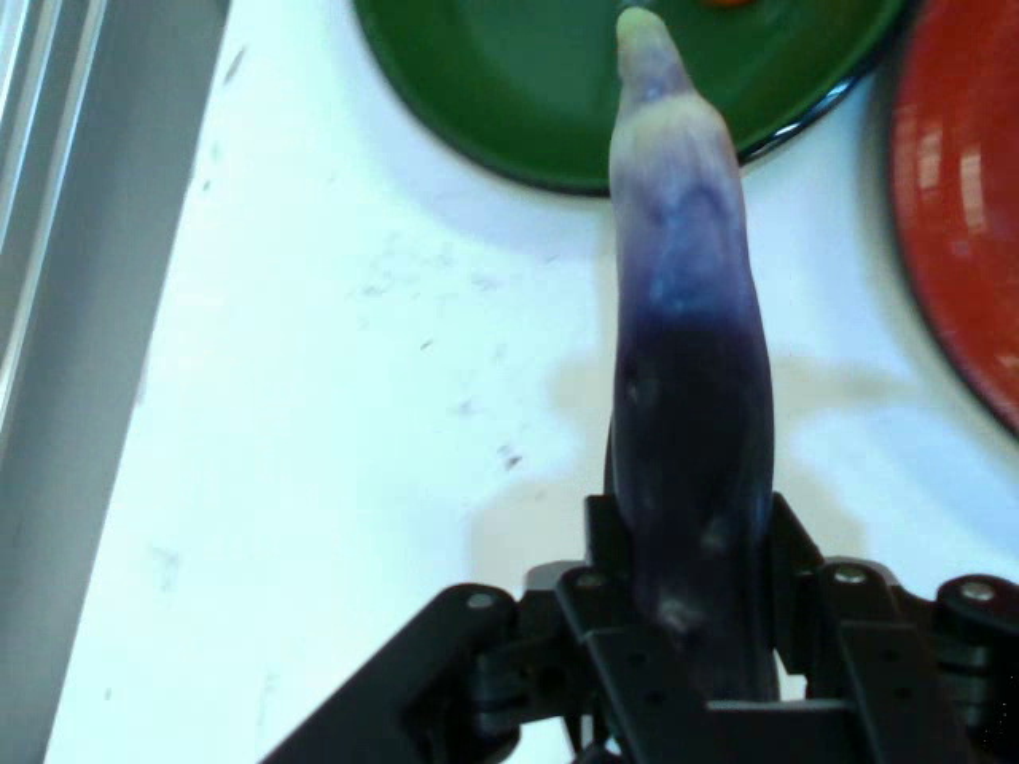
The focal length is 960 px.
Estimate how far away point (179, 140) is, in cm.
44.3
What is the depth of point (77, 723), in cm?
46.4
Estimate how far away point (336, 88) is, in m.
0.421
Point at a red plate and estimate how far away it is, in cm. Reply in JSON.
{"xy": [957, 110], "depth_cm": 31.5}
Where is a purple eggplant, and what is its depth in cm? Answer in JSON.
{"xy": [691, 406], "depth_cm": 16.0}
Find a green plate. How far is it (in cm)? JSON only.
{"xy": [511, 78], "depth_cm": 38.8}
